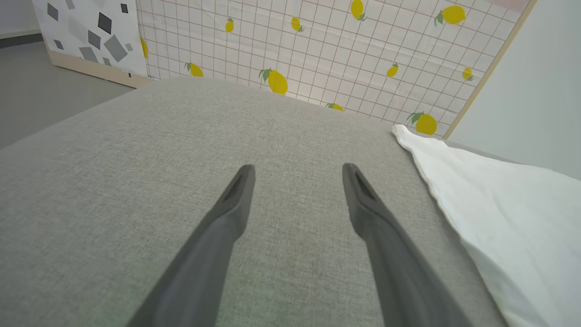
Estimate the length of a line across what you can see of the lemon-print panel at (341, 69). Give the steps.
Physical span ≈ 127.5 cm
Edge pixels: (147, 69), (488, 69)
Span in the image = 488 - 147 = 341 px
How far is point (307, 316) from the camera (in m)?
0.115
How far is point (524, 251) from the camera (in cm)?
17.2
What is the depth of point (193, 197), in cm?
16.1
